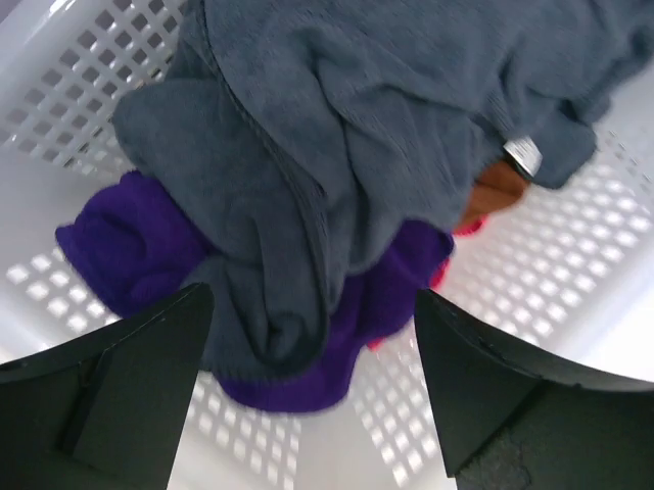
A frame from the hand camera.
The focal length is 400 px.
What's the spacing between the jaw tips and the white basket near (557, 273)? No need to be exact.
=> 145 mm
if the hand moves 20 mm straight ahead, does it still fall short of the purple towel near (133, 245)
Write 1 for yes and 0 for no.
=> 1
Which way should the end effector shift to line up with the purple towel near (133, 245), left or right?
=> left
